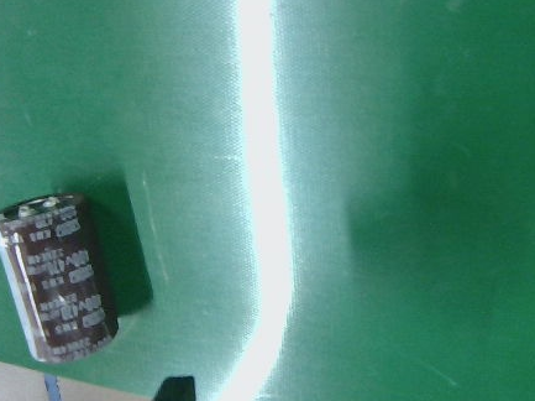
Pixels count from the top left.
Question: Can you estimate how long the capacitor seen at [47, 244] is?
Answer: 5.8 cm

